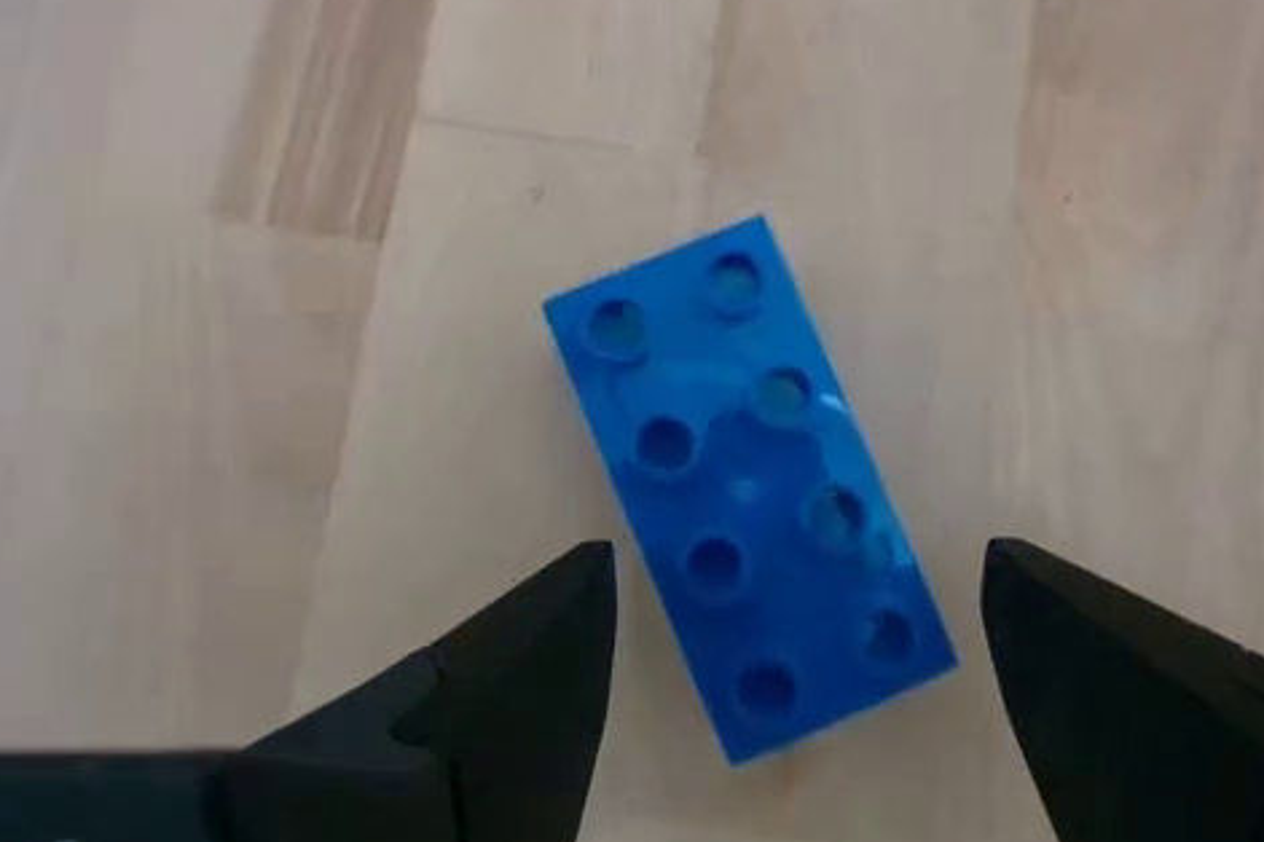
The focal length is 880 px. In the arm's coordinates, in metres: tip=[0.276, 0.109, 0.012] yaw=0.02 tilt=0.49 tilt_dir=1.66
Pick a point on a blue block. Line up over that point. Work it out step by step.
Blue block: pixel (766, 524)
Where the gripper would land: (798, 575)
Error right in the picture: about -0.005 m
Error up in the picture: about 0.006 m
Picture right, in the arm's axes = (cos(yaw), sin(yaw)) = (cos(0.02), sin(0.02)) = (1.000, 0.020)
Picture up, in the arm's axes = (-sin(yaw), cos(yaw)) = (-0.020, 1.000)
Move = error right * picture right + error up * picture up = -0.005 * (1.000, 0.020) + 0.006 * (-0.020, 1.000) = (-0.005, 0.006) m
New position = tip + move = (0.276, 0.109) + (-0.005, 0.006) = (0.271, 0.115) m
Distance to move = sqrt((-0.005)^2 + 0.006^2) = 0.008 m
Lined up already (within 0.02 m)? 0.008 < 0.02, so yes
